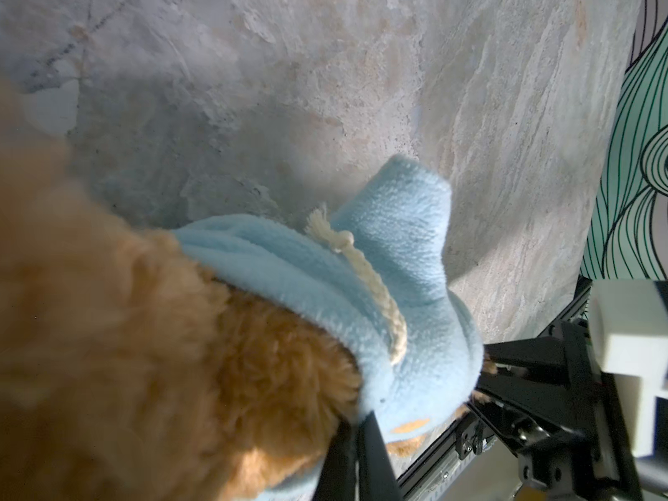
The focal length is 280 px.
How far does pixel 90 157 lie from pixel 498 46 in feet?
0.883

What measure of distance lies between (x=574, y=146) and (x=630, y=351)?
317mm

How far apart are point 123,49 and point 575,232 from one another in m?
0.538

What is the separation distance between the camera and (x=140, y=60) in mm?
117

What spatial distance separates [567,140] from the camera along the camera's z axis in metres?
0.314

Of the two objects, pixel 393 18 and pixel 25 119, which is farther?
pixel 393 18

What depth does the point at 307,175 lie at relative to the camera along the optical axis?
6.45 inches

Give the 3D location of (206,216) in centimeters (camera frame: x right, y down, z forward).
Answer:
(-6.2, -1.6, 14.3)

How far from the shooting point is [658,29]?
14.08 inches

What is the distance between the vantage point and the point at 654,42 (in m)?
0.364

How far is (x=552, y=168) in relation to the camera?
1.030 feet

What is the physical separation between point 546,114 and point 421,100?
0.598ft

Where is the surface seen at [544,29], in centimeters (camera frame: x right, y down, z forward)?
(18.4, -18.0, 23.7)

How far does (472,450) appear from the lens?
38.1cm

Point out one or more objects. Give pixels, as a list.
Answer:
- hoodie (369, 282)

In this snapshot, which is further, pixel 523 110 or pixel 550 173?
pixel 550 173

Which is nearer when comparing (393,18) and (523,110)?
(393,18)

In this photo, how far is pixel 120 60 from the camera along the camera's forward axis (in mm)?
114
